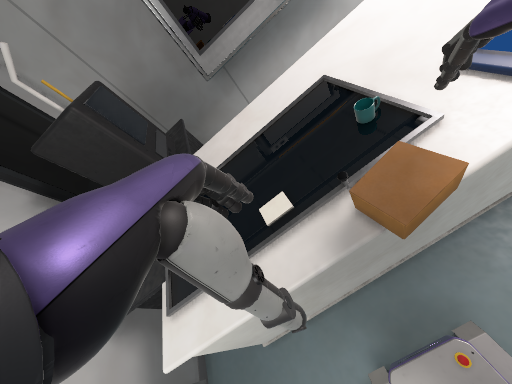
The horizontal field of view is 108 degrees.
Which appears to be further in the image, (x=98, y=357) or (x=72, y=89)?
(x=72, y=89)

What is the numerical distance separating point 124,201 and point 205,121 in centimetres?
310.7

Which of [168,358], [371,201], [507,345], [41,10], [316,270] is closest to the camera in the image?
[371,201]

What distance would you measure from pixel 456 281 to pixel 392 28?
56.81 inches

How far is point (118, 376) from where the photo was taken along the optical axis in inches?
43.84

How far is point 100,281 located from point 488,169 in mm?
1086

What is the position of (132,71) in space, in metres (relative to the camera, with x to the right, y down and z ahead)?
(-1.477, -1.441, 2.245)

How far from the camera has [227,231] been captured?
137 millimetres

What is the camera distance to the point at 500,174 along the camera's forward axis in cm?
76.6

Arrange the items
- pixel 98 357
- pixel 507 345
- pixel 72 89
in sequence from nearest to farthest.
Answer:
pixel 507 345
pixel 98 357
pixel 72 89

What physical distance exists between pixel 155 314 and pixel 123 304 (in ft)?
6.145

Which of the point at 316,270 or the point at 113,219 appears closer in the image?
the point at 113,219

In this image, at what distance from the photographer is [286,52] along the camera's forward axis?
270.5 centimetres

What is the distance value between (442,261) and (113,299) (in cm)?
161.1

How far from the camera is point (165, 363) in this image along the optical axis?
2.561 ft

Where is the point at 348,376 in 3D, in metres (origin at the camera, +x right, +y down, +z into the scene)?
(0.542, 1.081, 1.100)

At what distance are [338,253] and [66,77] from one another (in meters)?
3.154

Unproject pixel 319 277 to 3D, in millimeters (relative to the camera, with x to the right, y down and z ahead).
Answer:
(264, 356, 781)

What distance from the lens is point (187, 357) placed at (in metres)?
0.747

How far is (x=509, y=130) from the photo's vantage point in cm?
54.5

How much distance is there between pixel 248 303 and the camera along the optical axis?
15.1 cm

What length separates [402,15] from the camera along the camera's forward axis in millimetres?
1027
